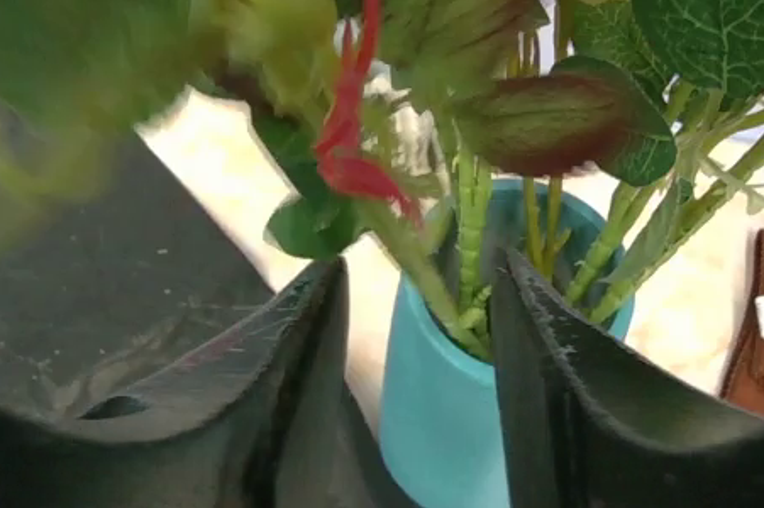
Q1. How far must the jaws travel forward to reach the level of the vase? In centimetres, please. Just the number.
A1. 1.3

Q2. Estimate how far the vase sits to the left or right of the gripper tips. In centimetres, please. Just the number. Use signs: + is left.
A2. -0.5

